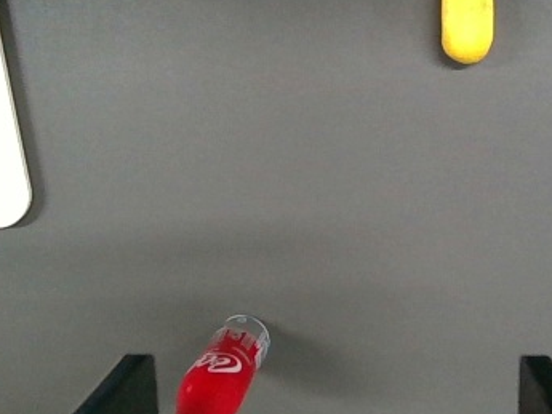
[INFO] the surface at (436, 389) depth (mm): 618
[INFO] camera-to-surface at (260, 71) distance (mm): 577
[INFO] depth at the surface at (424, 146) (mm): 566
[INFO] the surface at (284, 368) depth estimate (mm): 638
[INFO] camera range to the surface at (247, 42) (mm): 573
